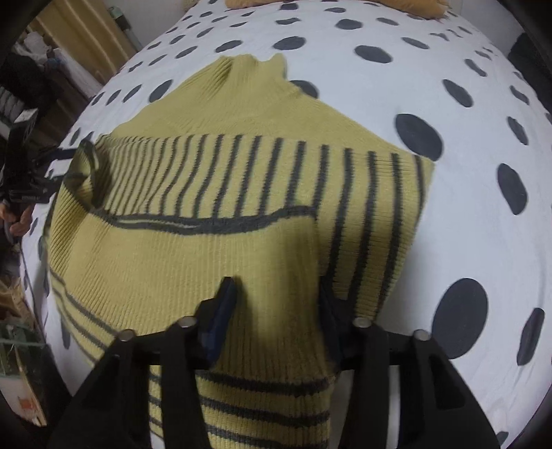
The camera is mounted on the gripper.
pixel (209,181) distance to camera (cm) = 17.2
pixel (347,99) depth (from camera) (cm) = 20.4
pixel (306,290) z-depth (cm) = 10.4
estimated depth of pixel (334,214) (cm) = 13.8
